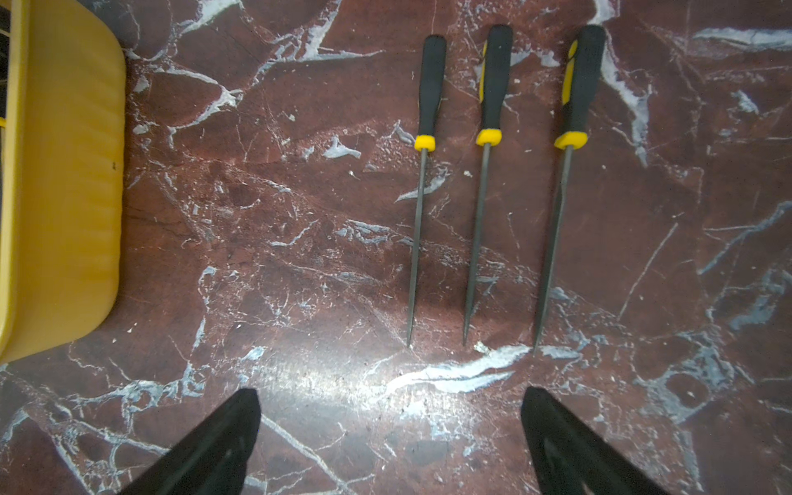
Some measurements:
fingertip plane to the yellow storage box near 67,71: 12.8 centimeters.
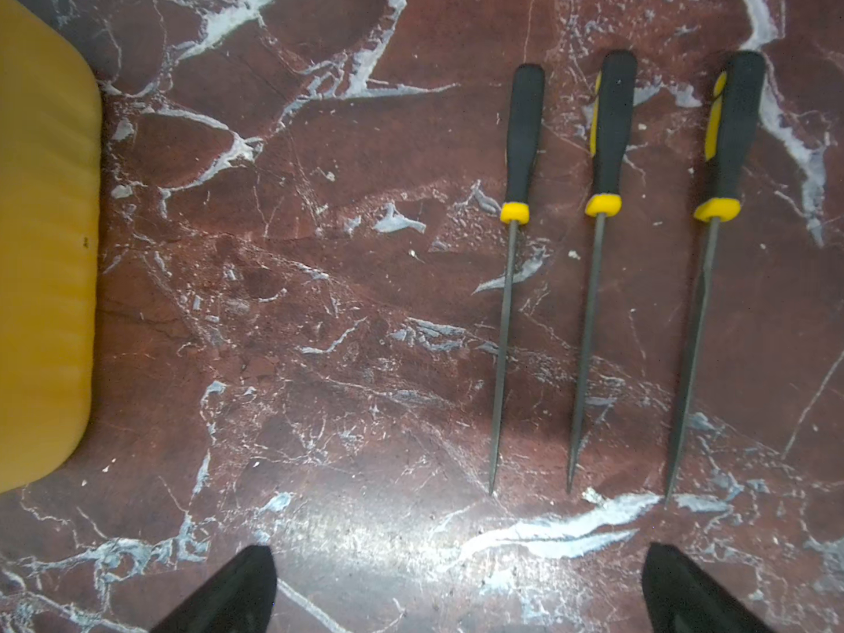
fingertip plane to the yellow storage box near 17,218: 10.8 centimeters.
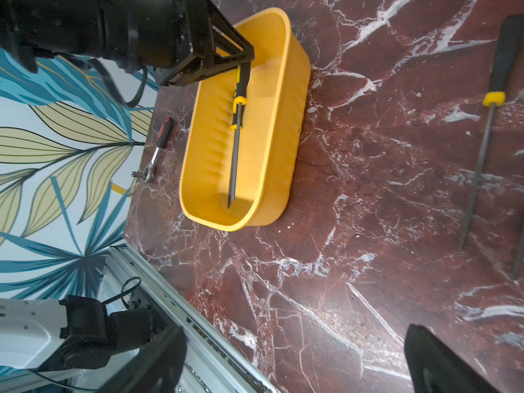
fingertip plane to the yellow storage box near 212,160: 29.1 centimeters.
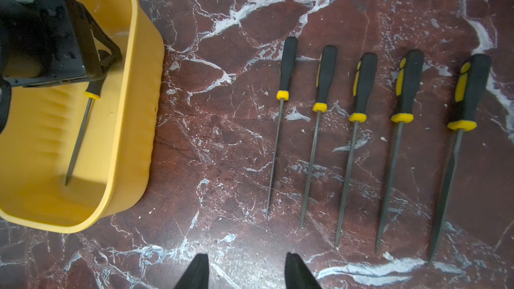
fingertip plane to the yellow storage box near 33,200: 11.5 centimeters.
